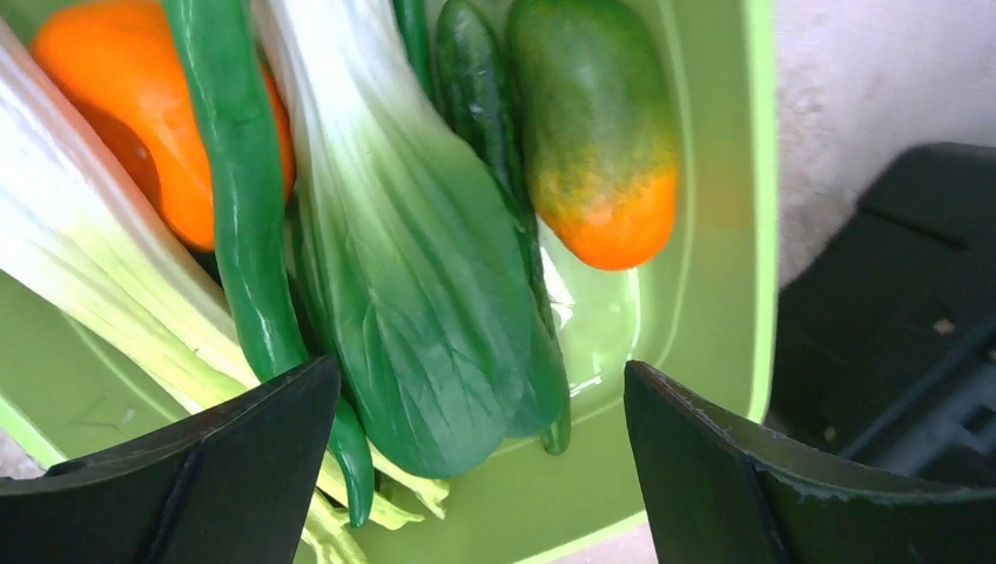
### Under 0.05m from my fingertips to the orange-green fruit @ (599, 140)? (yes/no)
No

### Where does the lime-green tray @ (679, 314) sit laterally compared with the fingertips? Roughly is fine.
0.10m to the right

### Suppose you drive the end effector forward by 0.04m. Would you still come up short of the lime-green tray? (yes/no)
Yes

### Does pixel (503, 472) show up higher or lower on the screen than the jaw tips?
Lower

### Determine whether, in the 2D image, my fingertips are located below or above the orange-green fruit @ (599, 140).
Below

